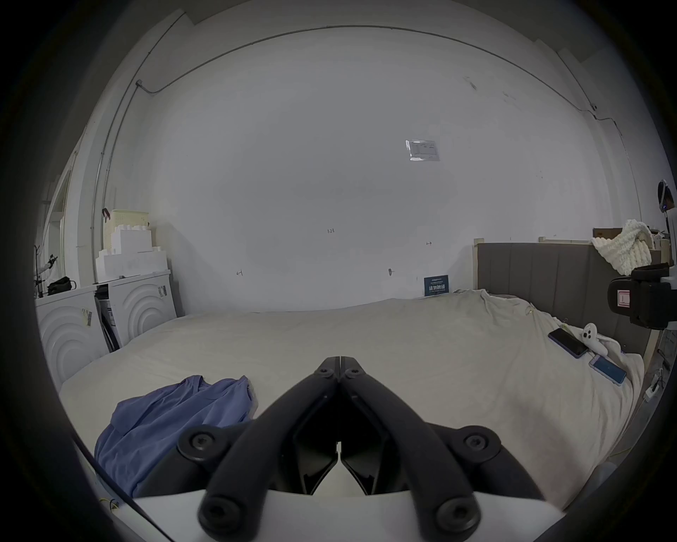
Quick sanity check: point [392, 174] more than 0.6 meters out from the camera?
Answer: yes
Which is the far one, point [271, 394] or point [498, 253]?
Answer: point [498, 253]
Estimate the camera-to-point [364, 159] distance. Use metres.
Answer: 1.136 meters
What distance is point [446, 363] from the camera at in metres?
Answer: 0.471 meters
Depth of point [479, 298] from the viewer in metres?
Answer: 0.893 meters
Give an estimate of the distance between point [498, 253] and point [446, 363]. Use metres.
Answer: 0.768 meters
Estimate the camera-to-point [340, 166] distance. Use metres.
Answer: 1.147 meters
